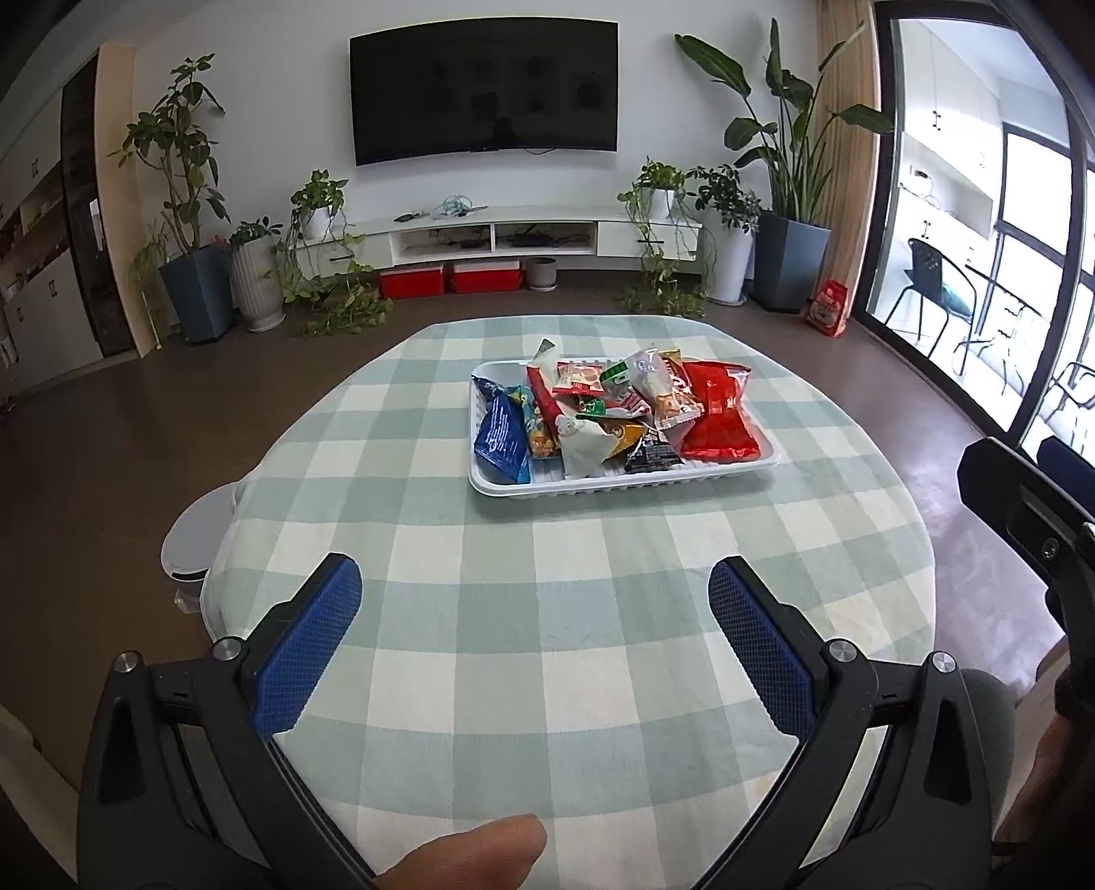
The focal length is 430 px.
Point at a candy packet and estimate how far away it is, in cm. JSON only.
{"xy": [541, 443], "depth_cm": 36.0}
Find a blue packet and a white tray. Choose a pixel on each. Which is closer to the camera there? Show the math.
Blue packet: at (499, 443), depth ≈ 35.4 cm
White tray: at (480, 480), depth ≈ 32.1 cm
Depths: 32.1 < 35.4
Answer: white tray
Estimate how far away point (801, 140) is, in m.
1.395
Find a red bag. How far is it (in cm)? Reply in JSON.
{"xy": [830, 307], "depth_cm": 173.0}
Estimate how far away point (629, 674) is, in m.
0.227
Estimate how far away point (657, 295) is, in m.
1.871
